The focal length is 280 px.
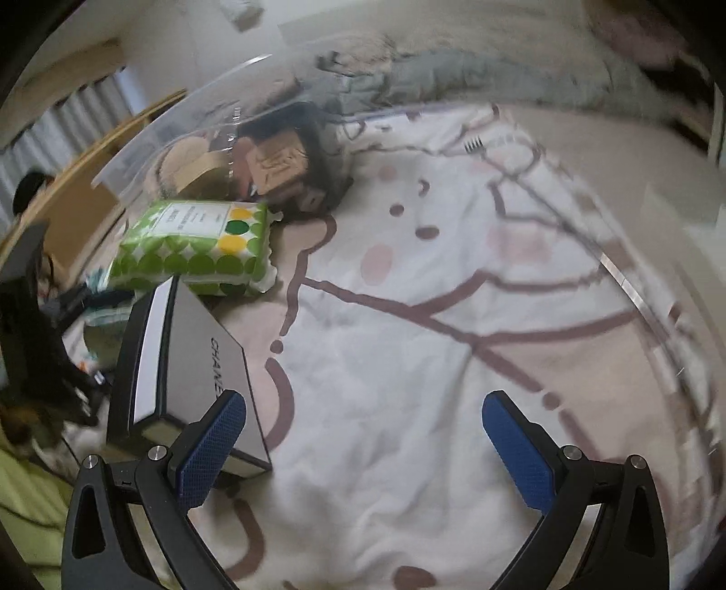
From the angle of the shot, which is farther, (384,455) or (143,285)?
(143,285)

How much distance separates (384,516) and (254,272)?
8.29 inches

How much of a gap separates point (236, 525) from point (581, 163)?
0.592 meters

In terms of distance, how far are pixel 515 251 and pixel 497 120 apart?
318 millimetres

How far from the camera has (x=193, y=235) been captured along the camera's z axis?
205 mm

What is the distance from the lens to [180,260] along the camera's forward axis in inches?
7.99

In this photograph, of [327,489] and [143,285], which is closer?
[327,489]

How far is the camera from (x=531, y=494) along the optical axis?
6.1cm

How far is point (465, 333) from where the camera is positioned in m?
0.183

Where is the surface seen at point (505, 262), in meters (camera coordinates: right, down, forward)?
(0.117, -0.041, 0.211)

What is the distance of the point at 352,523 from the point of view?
0.124 metres

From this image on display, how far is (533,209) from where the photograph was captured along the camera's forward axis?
0.773ft

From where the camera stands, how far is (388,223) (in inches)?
10.94

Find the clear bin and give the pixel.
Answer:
[191, 136]

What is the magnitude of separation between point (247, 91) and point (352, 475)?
55.7cm

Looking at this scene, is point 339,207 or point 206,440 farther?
point 339,207

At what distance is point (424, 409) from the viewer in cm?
15.7

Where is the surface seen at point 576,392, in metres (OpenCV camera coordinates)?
(0.130, 0.050, 0.130)
